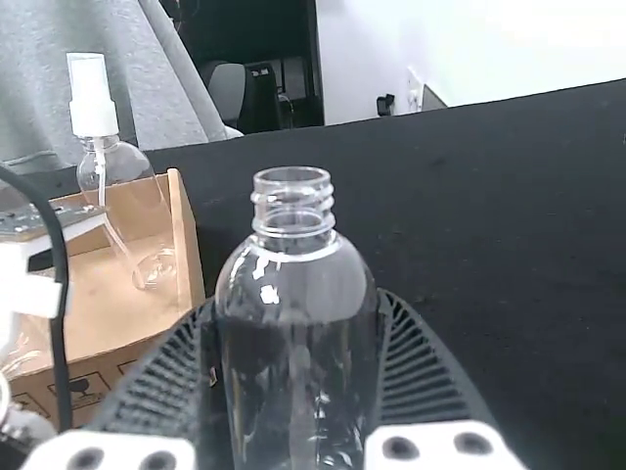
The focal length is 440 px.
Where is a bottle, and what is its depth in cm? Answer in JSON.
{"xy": [296, 298], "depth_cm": 10.5}
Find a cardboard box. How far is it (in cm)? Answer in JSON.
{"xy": [113, 320], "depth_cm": 27.4}
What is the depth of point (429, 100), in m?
0.95
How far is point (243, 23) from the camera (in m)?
1.11
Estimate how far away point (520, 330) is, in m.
0.23
